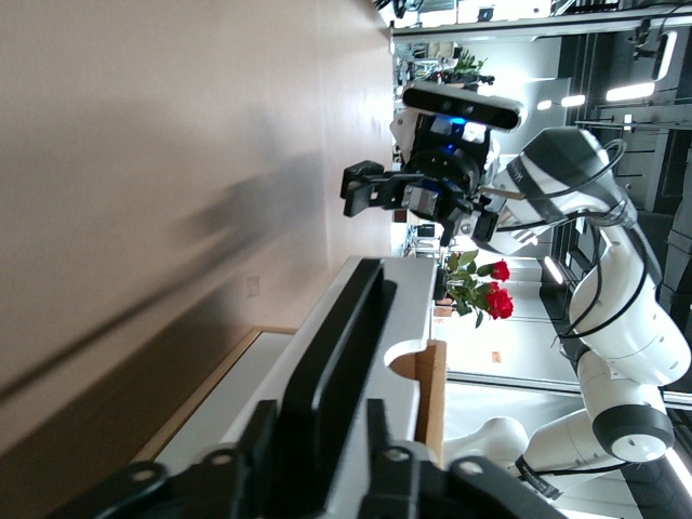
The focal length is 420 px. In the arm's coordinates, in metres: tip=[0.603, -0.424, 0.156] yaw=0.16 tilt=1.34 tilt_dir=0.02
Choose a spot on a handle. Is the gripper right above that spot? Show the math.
Handle: pixel (346, 336)
Going straight down, the gripper lands at: (10, 382)
Offset right in the image ≈ 0.041 m
Offset up in the image ≈ 0.019 m
Image right, in the arm's axes = (cos(yaw), sin(yaw)) = (cos(0.16), sin(0.16)) = (0.987, 0.159)
Image up, in the arm's axes = (-sin(yaw), cos(yaw)) = (-0.159, 0.987)
Move = offset right · image right + offset up · image up = 0.041 · (0.987, 0.159) + 0.019 · (-0.159, 0.987) = (0.037, 0.025) m
Goal = tip + move = (0.603, -0.424) + (0.037, 0.025) = (0.640, -0.399) m
Distance to move = √(0.037² + 0.025²) = 0.045 m
Lined up (within 0.02 m)? 0.045 ≥ 0.02, so no
